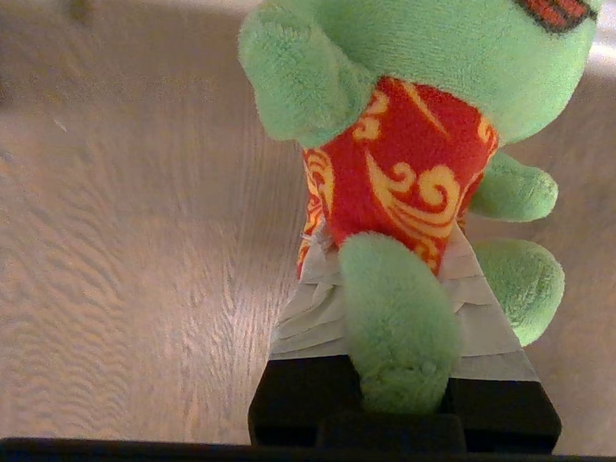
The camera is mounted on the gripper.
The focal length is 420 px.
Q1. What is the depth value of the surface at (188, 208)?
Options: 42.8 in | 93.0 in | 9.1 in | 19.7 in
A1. 19.7 in

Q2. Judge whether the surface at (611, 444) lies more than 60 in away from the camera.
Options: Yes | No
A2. No

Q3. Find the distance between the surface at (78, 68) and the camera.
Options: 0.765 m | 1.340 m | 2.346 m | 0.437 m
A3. 0.437 m

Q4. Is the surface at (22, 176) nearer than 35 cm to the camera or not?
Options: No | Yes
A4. No

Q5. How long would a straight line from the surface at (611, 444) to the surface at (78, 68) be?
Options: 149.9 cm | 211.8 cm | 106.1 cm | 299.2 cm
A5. 106.1 cm

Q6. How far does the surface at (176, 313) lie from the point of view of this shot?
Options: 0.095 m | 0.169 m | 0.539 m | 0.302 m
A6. 0.539 m

